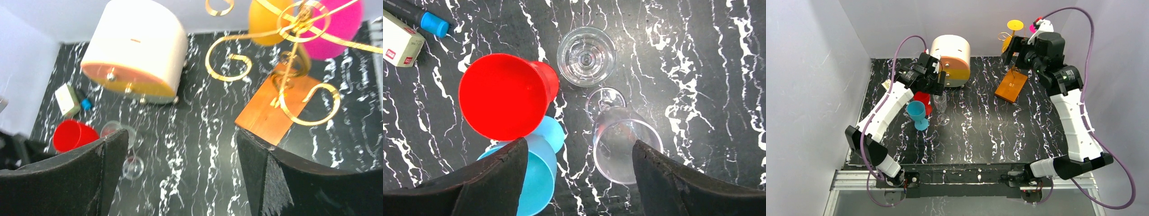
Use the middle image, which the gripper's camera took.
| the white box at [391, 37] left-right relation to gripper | left |
